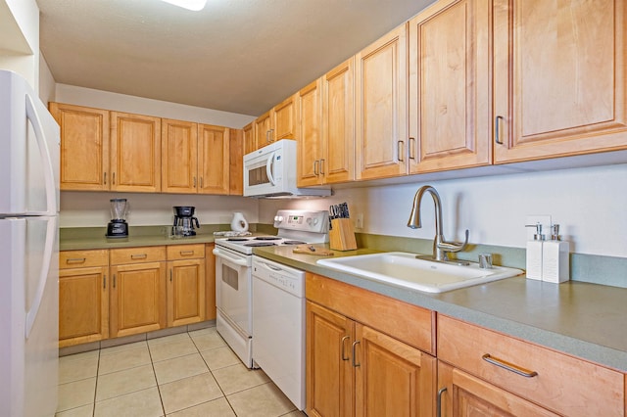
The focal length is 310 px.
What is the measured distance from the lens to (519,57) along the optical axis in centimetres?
103

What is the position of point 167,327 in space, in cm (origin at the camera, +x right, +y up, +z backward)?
(-129, -104, -274)

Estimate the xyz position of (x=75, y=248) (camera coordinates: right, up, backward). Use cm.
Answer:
(-182, -30, -239)

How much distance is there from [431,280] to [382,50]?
1.17 m

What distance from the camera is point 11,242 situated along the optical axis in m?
1.00

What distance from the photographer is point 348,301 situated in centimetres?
131

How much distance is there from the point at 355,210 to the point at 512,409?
157 cm

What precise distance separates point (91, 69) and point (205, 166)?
3.87 feet

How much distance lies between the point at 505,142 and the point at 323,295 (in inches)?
37.8

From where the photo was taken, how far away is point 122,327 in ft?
8.43

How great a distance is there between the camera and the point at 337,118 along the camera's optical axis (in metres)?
1.87

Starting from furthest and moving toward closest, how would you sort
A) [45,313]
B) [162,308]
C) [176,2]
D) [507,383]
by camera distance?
[162,308] → [176,2] → [45,313] → [507,383]

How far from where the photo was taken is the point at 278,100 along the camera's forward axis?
10.6ft

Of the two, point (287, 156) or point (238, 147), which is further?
point (238, 147)

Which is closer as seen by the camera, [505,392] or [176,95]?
[505,392]

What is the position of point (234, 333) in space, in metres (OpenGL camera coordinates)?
(-0.61, -0.97, -2.42)

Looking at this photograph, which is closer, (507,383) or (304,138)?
(507,383)

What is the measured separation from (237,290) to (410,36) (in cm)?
197

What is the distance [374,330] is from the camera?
1183 millimetres

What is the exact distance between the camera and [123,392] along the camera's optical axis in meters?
1.94

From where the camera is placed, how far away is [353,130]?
174cm

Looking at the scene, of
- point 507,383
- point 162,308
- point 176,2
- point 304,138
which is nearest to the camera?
point 507,383

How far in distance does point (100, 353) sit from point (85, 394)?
62cm
